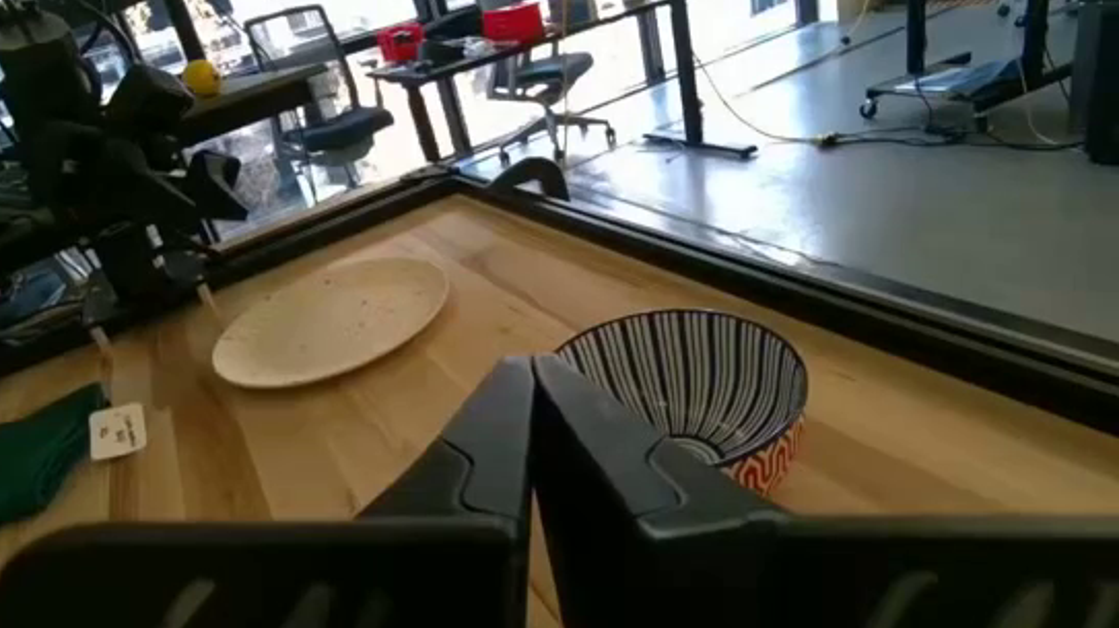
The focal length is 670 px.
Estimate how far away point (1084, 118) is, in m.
2.351
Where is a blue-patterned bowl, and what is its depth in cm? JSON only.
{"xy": [699, 369], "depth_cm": 35.0}
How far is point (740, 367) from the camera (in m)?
0.334
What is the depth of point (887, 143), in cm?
293.0
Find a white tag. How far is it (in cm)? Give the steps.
Position in the image: (118, 431)
Edges: (92, 435), (145, 426)
Span in the image = √((145 - 92)² + (435 - 426)²) = 54 px
Actual span ≈ 3.7 cm
Depth = focal length × actual span / span in the image = 670 × 3.7 / 54 = 45.9 cm
